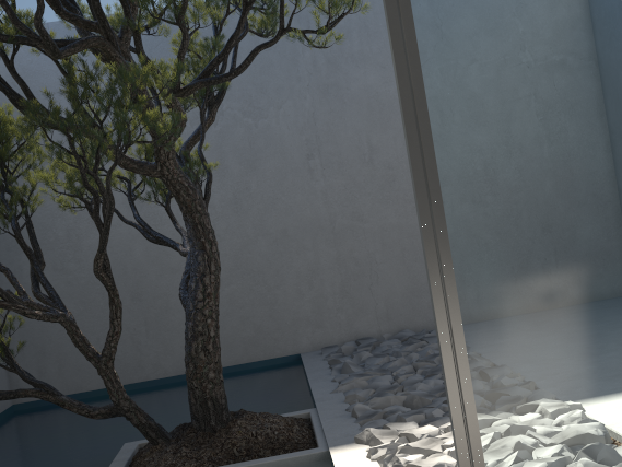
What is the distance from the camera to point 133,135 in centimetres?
372

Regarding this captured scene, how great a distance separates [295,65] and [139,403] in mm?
2764

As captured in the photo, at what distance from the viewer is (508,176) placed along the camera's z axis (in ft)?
5.21

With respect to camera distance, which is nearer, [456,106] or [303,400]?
[456,106]

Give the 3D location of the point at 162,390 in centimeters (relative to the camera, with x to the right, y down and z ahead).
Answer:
(-106, 113, 705)

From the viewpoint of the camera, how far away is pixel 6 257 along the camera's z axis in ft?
24.1

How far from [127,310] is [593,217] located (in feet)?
20.0

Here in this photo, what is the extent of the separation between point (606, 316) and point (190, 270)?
3.10 m

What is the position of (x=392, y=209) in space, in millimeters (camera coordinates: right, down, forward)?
(638, -187, 7475)

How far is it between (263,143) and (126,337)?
1786 mm

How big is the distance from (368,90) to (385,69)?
207 millimetres

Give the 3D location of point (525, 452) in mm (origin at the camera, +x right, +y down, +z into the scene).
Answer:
(357, 365, 1589)

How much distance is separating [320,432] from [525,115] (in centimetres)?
313

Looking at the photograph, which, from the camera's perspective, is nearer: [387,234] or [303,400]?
[303,400]

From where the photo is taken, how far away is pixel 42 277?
15.3 feet

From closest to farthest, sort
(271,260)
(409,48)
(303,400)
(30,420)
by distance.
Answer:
(409,48) → (303,400) → (30,420) → (271,260)

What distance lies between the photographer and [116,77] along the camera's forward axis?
389cm

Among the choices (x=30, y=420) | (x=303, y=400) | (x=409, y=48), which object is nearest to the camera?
(x=409, y=48)

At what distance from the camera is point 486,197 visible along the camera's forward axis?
5.20 ft

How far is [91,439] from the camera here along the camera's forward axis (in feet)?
18.4

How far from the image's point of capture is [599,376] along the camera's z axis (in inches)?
62.8

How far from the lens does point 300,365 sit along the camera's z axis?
7.12 m

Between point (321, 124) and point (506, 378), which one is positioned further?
point (321, 124)
